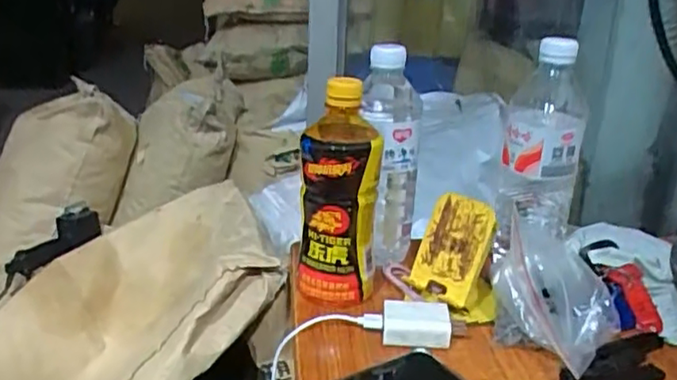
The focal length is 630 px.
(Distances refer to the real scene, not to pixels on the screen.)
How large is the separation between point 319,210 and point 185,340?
0.227 meters

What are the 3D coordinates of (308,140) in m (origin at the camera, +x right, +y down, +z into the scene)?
(-0.024, -0.040, 0.504)

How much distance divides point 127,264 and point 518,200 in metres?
0.495

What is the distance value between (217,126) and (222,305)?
28.38 inches

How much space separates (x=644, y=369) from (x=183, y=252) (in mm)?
517

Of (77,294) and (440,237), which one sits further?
(77,294)

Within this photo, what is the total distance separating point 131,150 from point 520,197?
1.064m

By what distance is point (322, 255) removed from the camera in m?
0.536

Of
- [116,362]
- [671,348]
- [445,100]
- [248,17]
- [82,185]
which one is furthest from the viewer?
[248,17]

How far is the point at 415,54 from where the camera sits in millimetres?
1726

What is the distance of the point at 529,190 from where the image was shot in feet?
1.956

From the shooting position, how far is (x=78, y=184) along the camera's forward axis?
1.356 meters

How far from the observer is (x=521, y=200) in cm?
59.9

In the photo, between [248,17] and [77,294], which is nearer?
[77,294]

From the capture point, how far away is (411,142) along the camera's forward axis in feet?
1.876

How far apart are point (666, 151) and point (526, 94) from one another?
1066mm

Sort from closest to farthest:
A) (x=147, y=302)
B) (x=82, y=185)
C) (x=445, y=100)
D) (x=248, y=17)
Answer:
1. (x=147, y=302)
2. (x=445, y=100)
3. (x=82, y=185)
4. (x=248, y=17)

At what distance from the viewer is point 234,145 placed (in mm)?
1477

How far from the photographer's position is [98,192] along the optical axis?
4.455ft

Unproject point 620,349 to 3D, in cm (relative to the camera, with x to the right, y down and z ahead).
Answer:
(21.9, 12.4, 48.7)

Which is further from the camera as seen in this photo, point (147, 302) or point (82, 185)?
point (82, 185)

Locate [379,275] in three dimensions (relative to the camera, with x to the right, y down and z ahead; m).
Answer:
(0.039, 0.082, 0.600)

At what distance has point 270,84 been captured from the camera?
1884mm
